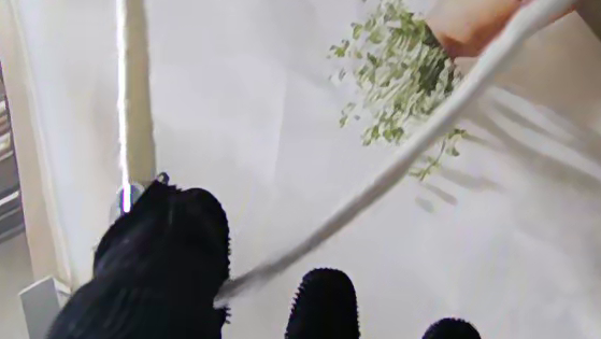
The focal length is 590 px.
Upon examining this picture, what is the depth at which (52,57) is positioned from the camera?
669mm

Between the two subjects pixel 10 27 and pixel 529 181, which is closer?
pixel 529 181

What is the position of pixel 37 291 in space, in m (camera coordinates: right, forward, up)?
(-0.264, 0.579, -0.122)

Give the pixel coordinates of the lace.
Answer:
[133,25]

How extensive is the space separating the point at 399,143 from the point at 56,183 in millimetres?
359

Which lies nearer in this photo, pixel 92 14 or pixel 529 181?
pixel 529 181

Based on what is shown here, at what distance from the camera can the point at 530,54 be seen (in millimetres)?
500

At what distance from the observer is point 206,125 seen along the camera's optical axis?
581 millimetres

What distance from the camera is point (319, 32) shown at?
1.884 ft

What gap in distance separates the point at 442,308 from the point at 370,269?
6.5cm

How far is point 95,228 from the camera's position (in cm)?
57.9

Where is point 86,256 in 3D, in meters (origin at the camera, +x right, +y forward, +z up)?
(-0.212, 0.575, -0.086)

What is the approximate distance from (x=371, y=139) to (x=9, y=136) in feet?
1.351

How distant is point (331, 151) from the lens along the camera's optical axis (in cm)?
53.2

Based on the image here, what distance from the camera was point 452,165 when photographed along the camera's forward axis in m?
0.494

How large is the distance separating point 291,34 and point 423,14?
128mm

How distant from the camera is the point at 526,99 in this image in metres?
0.490
